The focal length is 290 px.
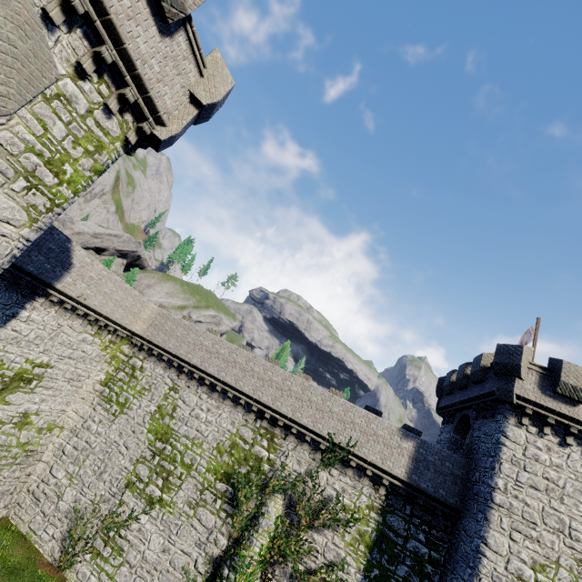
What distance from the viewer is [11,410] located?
56.3 feet

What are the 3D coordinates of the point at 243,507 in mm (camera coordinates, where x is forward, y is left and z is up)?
(17109, 2807, -12752)

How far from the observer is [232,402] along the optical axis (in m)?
20.3

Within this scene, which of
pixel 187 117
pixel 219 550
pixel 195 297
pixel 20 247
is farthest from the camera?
pixel 195 297

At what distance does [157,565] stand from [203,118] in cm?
2335

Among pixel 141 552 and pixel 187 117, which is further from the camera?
pixel 141 552

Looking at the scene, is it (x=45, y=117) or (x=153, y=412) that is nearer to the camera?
(x=45, y=117)

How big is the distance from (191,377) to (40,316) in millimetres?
9833

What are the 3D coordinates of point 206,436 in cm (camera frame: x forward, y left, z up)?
(1947, 563, -976)

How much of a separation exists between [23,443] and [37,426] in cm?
112

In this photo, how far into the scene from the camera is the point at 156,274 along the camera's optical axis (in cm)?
6450

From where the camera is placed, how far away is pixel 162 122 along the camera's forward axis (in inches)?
375

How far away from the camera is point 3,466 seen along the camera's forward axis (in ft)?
56.9

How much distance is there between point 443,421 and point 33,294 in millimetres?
29350

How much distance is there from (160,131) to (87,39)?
2.64m

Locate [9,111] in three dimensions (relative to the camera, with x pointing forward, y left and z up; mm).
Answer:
(4969, 4806, 3067)

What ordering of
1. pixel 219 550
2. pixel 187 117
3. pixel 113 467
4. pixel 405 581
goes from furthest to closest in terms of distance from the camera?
pixel 113 467
pixel 219 550
pixel 405 581
pixel 187 117

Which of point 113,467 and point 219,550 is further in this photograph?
point 113,467

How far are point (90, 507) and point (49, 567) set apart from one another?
9.53 ft

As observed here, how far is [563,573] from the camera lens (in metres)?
12.6

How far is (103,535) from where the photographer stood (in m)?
17.6

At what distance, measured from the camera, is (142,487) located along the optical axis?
729 inches

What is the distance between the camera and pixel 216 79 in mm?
10555
